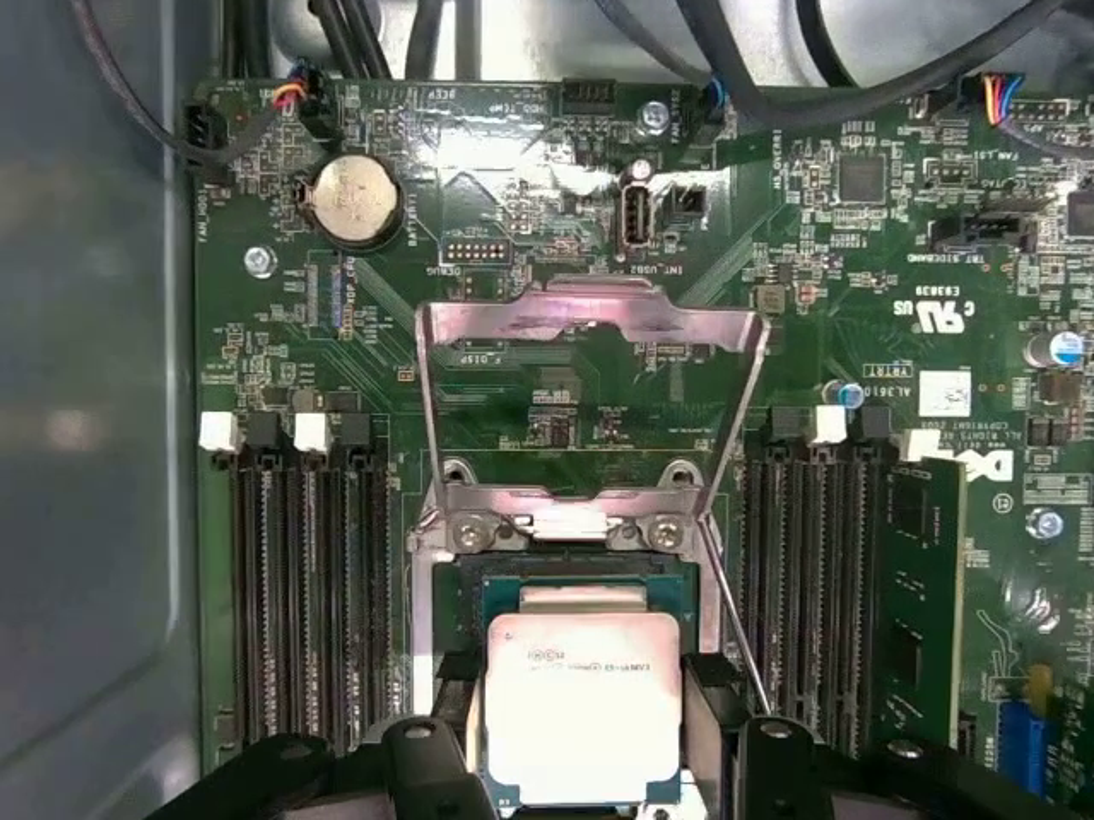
Tell me the width of the coin battery in the real world. (in millimetres) Return JSON.
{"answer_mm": 21}

What depth would a depth sensor at the camera report for the cpu, in millimetres? Return JSON.
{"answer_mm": 146}

How far are the thin retention lever at x=742, y=638 and the socket at x=455, y=602 from each other, in millimetres? Return JSON.
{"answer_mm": 73}

Estimate depth: the green memory stick. (in millimetres) Return JSON.
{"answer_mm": 149}

